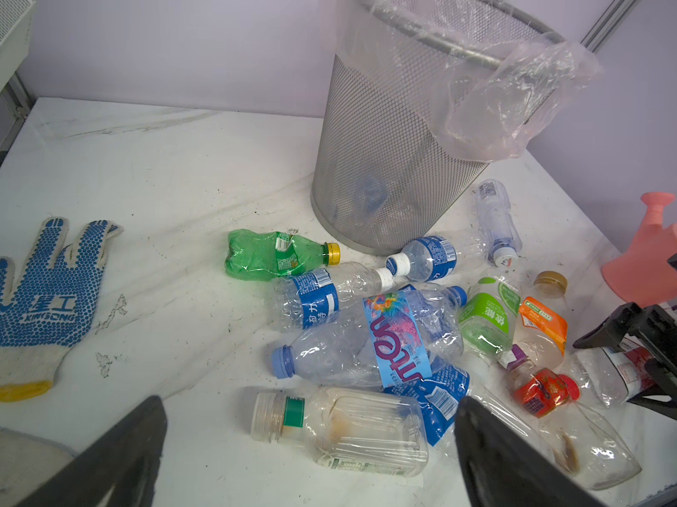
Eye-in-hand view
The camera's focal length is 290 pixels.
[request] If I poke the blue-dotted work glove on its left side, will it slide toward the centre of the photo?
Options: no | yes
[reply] yes
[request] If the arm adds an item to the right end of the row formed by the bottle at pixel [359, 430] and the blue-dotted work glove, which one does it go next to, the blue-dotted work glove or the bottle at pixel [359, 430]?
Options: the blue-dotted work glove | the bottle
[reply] the bottle
